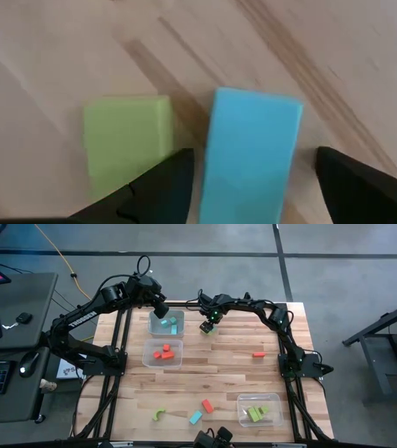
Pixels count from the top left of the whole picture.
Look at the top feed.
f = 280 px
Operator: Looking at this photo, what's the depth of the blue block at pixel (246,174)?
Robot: Estimated at 9.6 cm.
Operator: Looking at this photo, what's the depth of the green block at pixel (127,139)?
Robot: Estimated at 10.3 cm.
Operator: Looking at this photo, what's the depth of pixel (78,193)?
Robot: Estimated at 12.9 cm.
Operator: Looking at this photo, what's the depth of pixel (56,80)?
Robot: Estimated at 12.0 cm.
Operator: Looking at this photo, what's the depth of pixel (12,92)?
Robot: Estimated at 12.5 cm.
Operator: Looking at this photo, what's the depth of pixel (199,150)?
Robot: Estimated at 11.4 cm.
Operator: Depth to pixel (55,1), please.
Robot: It's roughly 11.4 cm from the lens.
